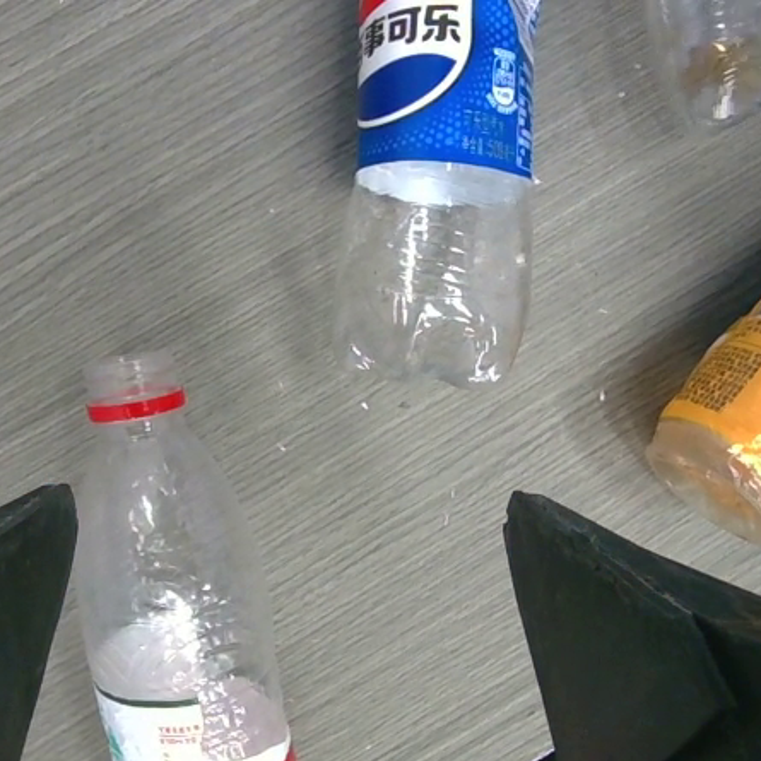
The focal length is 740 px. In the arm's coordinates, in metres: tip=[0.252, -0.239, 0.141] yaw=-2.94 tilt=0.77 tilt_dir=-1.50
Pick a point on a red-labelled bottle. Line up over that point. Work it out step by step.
Red-labelled bottle: pixel (166, 563)
Spot straight below the gripper: (246, 424)
Gap right in the image ≈ -0.028 m
Gap up in the image ≈ -0.036 m
Image right, in the arm's axes = (cos(yaw), sin(yaw)) = (cos(-2.94), sin(-2.94)) = (-0.980, -0.200)
Image up, in the arm's axes = (-sin(yaw), cos(yaw)) = (0.200, -0.980)
Move = gap right × image right + gap up × image up = -0.028 × (-0.980, -0.200) + (-0.036) × (0.200, -0.980) = (0.020, 0.041) m
New position = tip + move = (0.252, -0.239) + (0.020, 0.041) = (0.272, -0.198) m
Distance to move = √(0.020² + 0.041²) = 0.046 m
Lined up to begin with (within 0.02 m)? 0.046 ≥ 0.02, so no
